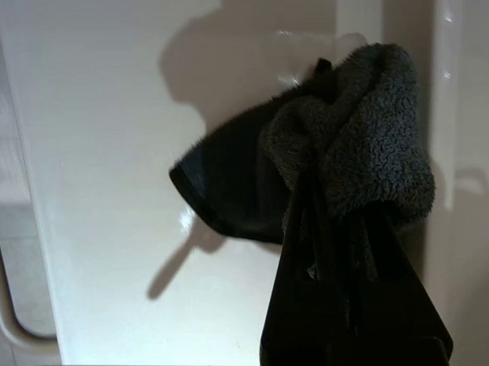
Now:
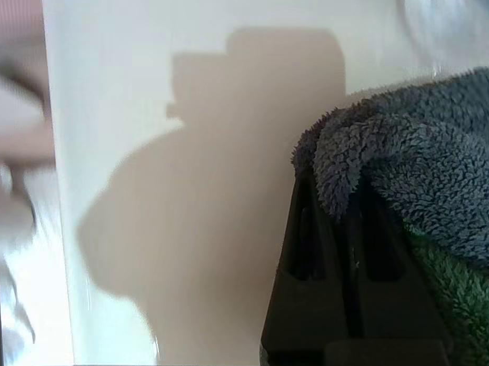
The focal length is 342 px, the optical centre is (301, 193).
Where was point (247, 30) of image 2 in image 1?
out of view
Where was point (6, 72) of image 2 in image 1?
out of view
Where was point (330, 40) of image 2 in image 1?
out of view
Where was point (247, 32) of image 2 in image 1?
out of view
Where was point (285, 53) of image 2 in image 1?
out of view
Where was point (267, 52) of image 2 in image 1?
out of view
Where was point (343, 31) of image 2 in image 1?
out of view
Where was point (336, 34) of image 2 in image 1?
out of view
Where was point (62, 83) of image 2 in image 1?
out of view
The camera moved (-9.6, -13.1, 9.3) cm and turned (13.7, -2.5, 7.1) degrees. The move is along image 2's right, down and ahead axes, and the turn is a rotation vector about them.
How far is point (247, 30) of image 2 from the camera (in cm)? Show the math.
Match in image 1: out of view, so can't triangulate
Estimated depth ≈ 14.6 cm
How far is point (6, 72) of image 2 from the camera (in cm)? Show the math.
Match in image 1: out of view, so can't triangulate
Estimated depth ≈ 12.8 cm
